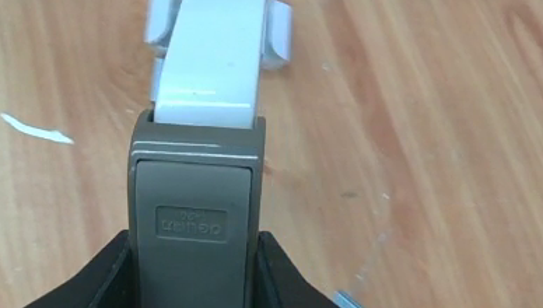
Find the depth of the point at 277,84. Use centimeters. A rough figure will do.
29
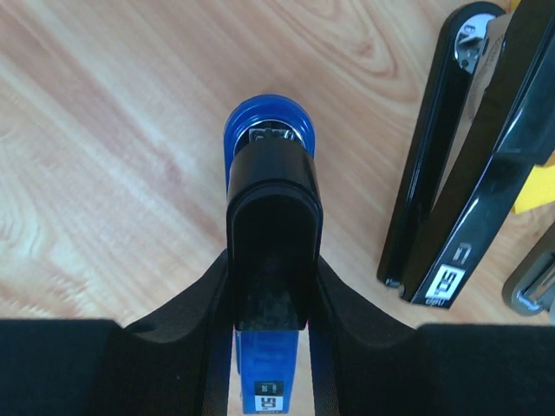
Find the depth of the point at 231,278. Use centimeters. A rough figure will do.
11
